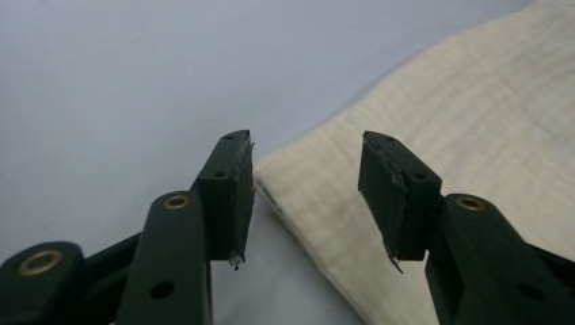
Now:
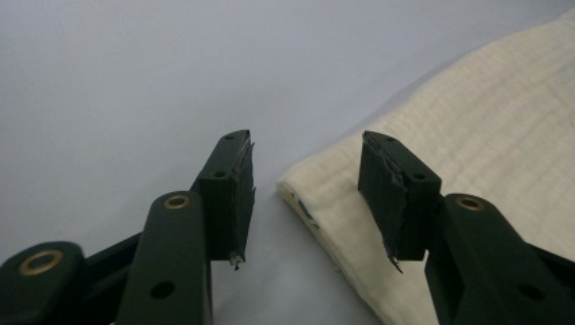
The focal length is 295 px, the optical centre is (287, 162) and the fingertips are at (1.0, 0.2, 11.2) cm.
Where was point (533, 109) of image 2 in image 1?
[487, 97]
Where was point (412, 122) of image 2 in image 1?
[371, 113]
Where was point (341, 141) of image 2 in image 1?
[307, 133]
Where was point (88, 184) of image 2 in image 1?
[84, 188]
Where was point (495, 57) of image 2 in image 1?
[452, 50]
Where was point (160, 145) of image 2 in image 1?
[154, 150]
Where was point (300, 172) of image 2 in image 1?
[268, 164]
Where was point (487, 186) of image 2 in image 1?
[442, 169]
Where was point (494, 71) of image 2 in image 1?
[450, 63]
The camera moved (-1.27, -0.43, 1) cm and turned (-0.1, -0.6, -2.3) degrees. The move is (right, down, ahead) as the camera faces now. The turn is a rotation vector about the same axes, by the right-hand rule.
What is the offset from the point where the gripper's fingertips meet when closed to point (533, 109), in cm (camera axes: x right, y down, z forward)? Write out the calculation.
Same point in image 1: (487, 97)
Lens distortion: small
Corrected for the turn = (487, 97) rotated by (0.1, 0.6, 2.3) degrees = (494, 104)
Shift in x = 494 - 533 = -39 px
Pixels from centre = 494 - 287 = 207 px
Depth = (focal length · move right - pixels from centre · move ahead) / shift = (295 · (-1.27) - 207 · 1) / (-39) = (-374.65 - 207) / (-39) = -581.65 / (-39) = 14.9 cm
Right of the camera ≈ 12.6 cm
Down from the camera ≈ -2.8 cm
From the fingertips = (right, down, depth) - fingertips = (12.6, -2.8, 14.9) - (1.0, 0.2, 11.2) = (11.6, -3.0, 3.7) cm
Would closing now pinch that exact spot? no
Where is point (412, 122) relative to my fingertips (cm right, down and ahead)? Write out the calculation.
Same point in image 1: (371, 113)
Lens distortion: small
Corrected for the turn = (371, 113) rotated by (0.1, 0.6, 2.3) degrees = (376, 116)
Shift in x = 376 - 412 = -36 px
Pixels from centre = 376 - 287 = 89 px
Depth = (focal length · move right - pixels from centre · move ahead) / shift = (295 · (-1.27) - 89 · 1) / (-36) = (-374.65 - 89) / (-36) = -463.65 / (-36) = 12.9 cm
Right of the camera = (x - centre x) · depth / focal length = (412 - 287) · 12.9 / 295 = 5.5 cm
Down from the camera = (y - centre y) · depth / focal length = (122 - 162) · 12.9 / 295 = -1.7 cm
From the fingertips = (right, down, depth) - fingertips = (5.5, -1.7, 12.9) - (1.0, 0.2, 11.2) = (4.5, -1.9, 1.7) cm
Would closing now pinch that exact spot? no
